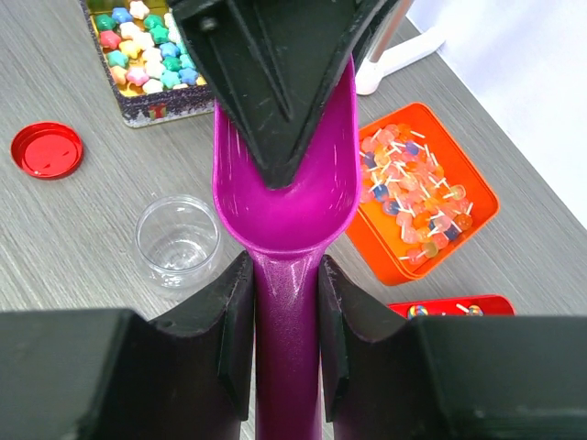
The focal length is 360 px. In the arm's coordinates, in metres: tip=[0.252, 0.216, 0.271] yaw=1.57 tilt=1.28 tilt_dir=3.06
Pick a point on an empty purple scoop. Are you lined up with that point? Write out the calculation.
Empty purple scoop: at (284, 202)
Going straight down, the gripper lands at: (288, 263)
Error right in the picture ≈ -0.003 m
Error up in the picture ≈ 0.026 m
Picture right, in the arm's axes = (cos(yaw), sin(yaw)) = (cos(1.57), sin(1.57)) = (0.001, 1.000)
Picture up, in the arm's axes = (-sin(yaw), cos(yaw)) = (-1.000, 0.001)
Move = error right · picture right + error up · picture up = -0.003 · (0.001, 1.000) + 0.026 · (-1.000, 0.001) = (-0.026, -0.003) m
Goal = tip + move = (0.252, 0.216) + (-0.026, -0.003) = (0.226, 0.213) m
Length of the move = √((-0.026)² + (-0.003)²) = 0.026 m
Lined up (within 0.02 m)? 0.026 ≥ 0.02, so no
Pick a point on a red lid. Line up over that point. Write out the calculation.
Red lid: at (46, 149)
Going straight down, the gripper lands at: (288, 263)
Error right in the picture ≈ -0.205 m
Error up in the picture ≈ 0.170 m
Picture right, in the arm's axes = (cos(yaw), sin(yaw)) = (cos(1.57), sin(1.57)) = (0.001, 1.000)
Picture up, in the arm's axes = (-sin(yaw), cos(yaw)) = (-1.000, 0.001)
Move = error right · picture right + error up · picture up = -0.205 · (0.001, 1.000) + 0.170 · (-1.000, 0.001) = (-0.170, -0.205) m
Goal = tip + move = (0.252, 0.216) + (-0.170, -0.205) = (0.082, 0.011) m
Length of the move = √((-0.170)² + (-0.205)²) = 0.266 m
Lined up to begin with (within 0.02 m)? 0.266 ≥ 0.02, so no
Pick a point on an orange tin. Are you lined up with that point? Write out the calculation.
Orange tin: at (422, 197)
Going straight down, the gripper lands at: (288, 263)
Error right in the picture ≈ 0.249 m
Error up in the picture ≈ 0.175 m
Picture right, in the arm's axes = (cos(yaw), sin(yaw)) = (cos(1.57), sin(1.57)) = (0.001, 1.000)
Picture up, in the arm's axes = (-sin(yaw), cos(yaw)) = (-1.000, 0.001)
Move = error right · picture right + error up · picture up = 0.249 · (0.001, 1.000) + 0.175 · (-1.000, 0.001) = (-0.175, 0.249) m
Goal = tip + move = (0.252, 0.216) + (-0.175, 0.249) = (0.077, 0.465) m
Length of the move = √((-0.175)² + 0.249²) = 0.304 m
Lined up (within 0.02 m)? 0.304 ≥ 0.02, so no
